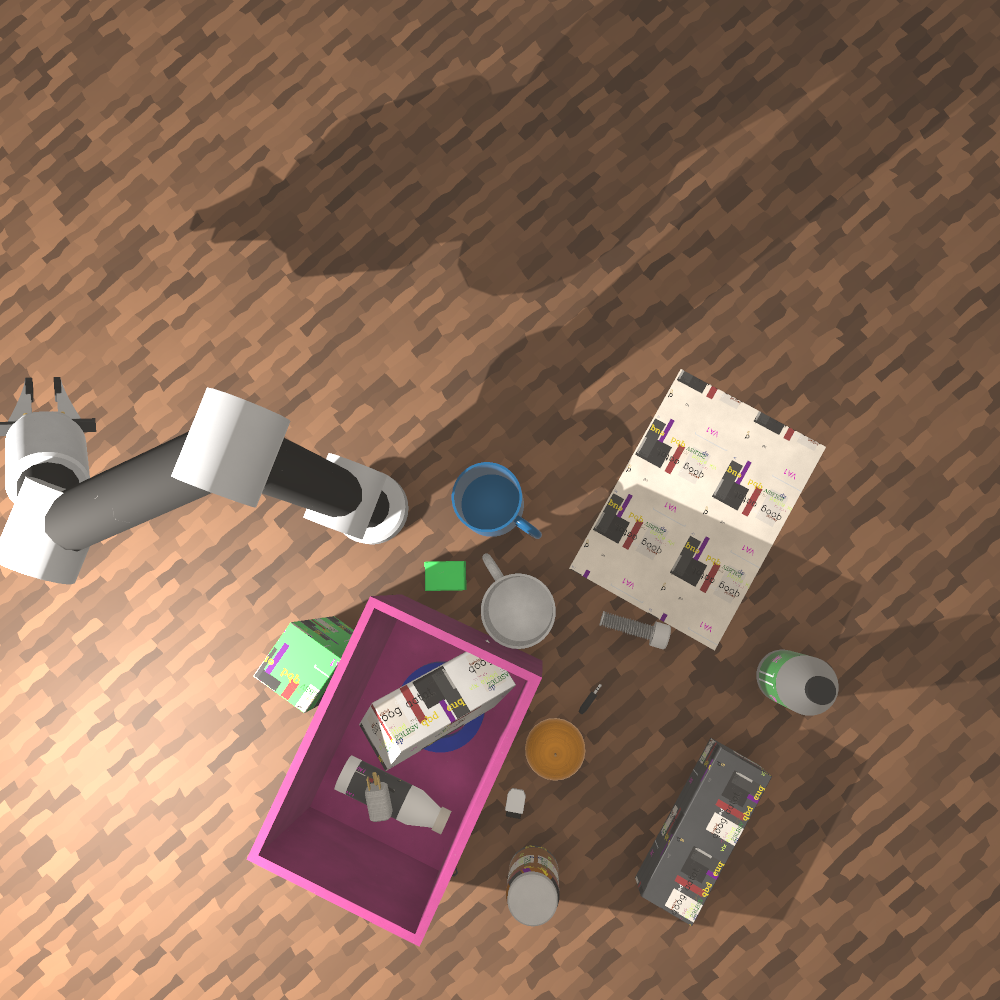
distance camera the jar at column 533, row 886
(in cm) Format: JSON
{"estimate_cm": 106.4}
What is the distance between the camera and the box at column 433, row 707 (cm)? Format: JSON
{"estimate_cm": 105.1}
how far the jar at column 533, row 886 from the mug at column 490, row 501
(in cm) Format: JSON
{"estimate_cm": 46.3}
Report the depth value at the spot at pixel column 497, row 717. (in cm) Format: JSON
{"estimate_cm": 119.7}
